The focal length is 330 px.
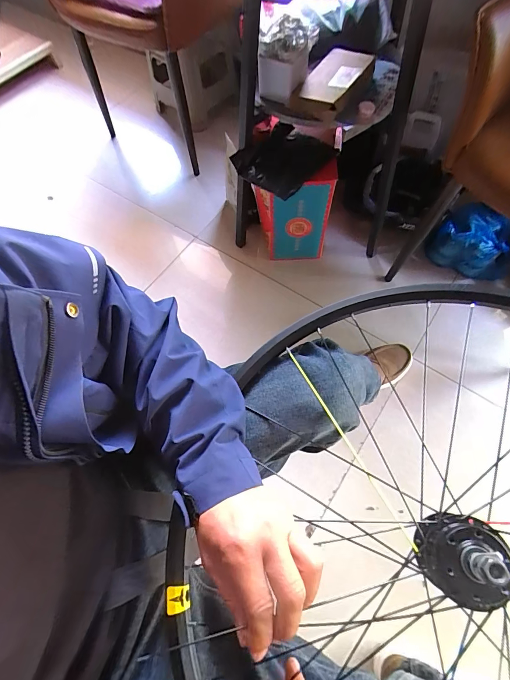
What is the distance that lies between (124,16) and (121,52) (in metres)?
0.618

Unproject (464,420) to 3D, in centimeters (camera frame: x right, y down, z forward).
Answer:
(53.9, 20.8, 85.9)

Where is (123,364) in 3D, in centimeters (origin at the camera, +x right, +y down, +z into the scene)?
(-14.6, 2.7, 37.1)

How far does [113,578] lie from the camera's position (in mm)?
334

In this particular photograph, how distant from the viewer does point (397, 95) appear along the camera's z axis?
667mm

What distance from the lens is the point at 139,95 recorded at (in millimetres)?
1378

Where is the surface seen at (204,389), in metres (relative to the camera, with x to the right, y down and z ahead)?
(-0.054, 0.052, 0.355)

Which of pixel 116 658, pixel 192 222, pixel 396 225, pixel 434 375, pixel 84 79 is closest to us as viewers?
pixel 116 658

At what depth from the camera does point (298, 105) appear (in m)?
0.678

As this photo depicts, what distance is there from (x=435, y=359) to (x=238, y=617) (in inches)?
34.67

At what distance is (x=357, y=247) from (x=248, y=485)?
91.8 cm

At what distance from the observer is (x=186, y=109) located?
3.771 ft

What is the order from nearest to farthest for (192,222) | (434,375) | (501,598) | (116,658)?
(501,598)
(116,658)
(434,375)
(192,222)

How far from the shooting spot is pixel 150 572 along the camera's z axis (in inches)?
14.50

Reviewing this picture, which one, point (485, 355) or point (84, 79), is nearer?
point (485, 355)

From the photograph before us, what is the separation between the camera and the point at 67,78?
1494 mm

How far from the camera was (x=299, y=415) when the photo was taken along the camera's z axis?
1.279ft

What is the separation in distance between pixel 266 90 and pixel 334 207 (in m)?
0.418

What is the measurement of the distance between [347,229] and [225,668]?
111.2 centimetres

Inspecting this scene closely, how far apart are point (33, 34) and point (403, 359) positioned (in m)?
2.098

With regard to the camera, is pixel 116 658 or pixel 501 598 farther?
pixel 116 658

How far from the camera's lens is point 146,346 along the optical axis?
369mm

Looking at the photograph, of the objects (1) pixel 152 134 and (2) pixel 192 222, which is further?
(1) pixel 152 134
